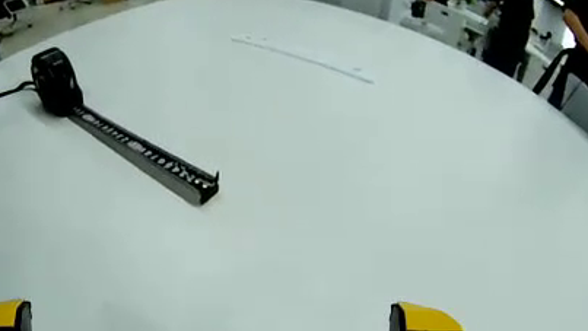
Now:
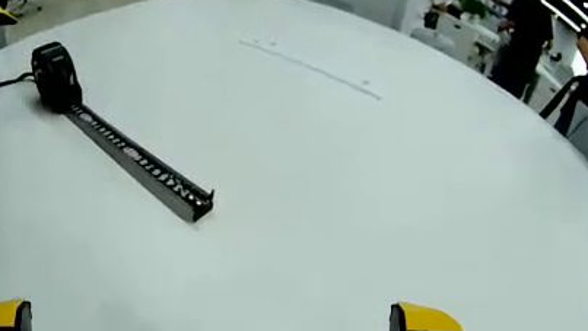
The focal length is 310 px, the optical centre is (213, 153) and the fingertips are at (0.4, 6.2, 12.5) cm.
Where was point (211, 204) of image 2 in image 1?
[217, 186]
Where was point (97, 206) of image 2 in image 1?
[104, 197]
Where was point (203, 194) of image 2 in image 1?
[209, 177]
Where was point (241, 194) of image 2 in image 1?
[244, 179]
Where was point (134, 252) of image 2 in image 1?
[144, 238]
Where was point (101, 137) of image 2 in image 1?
[104, 134]
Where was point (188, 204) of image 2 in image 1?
[195, 188]
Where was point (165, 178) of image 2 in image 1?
[170, 166]
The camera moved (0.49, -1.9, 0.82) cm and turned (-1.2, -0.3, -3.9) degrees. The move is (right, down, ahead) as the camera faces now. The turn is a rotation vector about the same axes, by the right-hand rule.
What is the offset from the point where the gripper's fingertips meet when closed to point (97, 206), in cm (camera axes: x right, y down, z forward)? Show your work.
Match in image 1: (104, 197)
Lens distortion: small
Corrected for the turn = (104, 197) rotated by (1.2, 0.3, 3.9) degrees = (104, 183)
Shift in y = 183 − 206 = -23 px
Pixels from centre = 183 − 153 = 30 px
Depth = (focal length × move down − pixels from centre × move ahead) / shift = (310 × (-1.9) − 30 × 0.82) / (-23) = (-589 − 24.6) / (-23) = -613.6 / (-23) = 26.7 cm
Right of the camera ≈ -10.6 cm
Down from the camera ≈ 4.8 cm
Offset = (right, down, depth) − fingertips = (-10.6, 4.8, 26.7) − (0.4, 6.2, 12.5) = (-11.0, -1.4, 14.2) cm
Between the fingers? no
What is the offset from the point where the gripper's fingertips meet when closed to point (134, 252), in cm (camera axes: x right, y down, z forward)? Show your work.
Match in image 1: (144, 238)
Lens distortion: too large to triangulate
Depth by eye ≈ 23.2 cm
Right of the camera ≈ -6.2 cm
Down from the camera ≈ 7.9 cm
Offset = (right, down, depth) − fingertips = (-6.2, 7.9, 23.2) − (0.4, 6.2, 12.5) = (-6.6, 1.7, 10.7) cm
Between the fingers? no
